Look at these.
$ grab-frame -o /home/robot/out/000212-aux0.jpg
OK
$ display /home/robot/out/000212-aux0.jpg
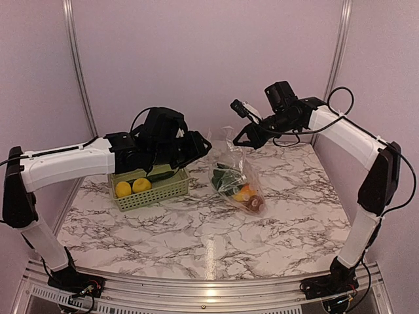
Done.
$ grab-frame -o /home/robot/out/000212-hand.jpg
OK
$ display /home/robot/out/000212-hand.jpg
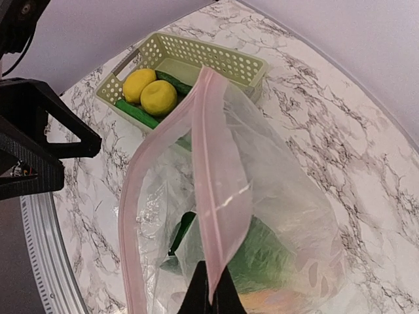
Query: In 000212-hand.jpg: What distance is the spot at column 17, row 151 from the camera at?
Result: The camera is 8.8 centimeters from the spot at column 17, row 151.
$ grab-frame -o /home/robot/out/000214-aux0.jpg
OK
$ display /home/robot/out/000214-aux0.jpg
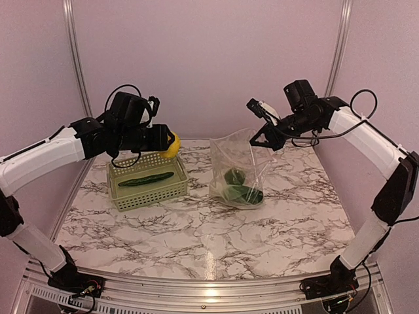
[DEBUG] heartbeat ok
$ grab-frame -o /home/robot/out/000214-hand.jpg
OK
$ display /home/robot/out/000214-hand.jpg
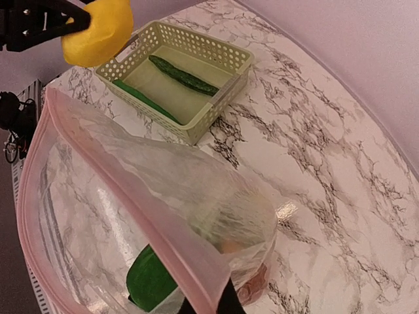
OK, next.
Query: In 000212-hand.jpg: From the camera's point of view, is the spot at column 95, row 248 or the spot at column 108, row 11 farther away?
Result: The farther one is the spot at column 108, row 11.
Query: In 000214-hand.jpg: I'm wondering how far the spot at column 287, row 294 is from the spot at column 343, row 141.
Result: 30.2 centimeters or so.
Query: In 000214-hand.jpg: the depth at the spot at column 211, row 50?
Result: That's 46.3 centimeters.
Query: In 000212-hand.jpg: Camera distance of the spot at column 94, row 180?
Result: The spot at column 94, row 180 sits about 43.5 centimeters away.
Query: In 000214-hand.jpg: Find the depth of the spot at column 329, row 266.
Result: Depth: 30.5 centimeters.
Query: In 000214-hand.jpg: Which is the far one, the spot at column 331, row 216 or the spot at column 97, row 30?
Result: That's the spot at column 331, row 216.
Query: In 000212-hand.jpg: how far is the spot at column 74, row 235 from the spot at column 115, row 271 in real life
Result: They're about 12.7 centimeters apart.
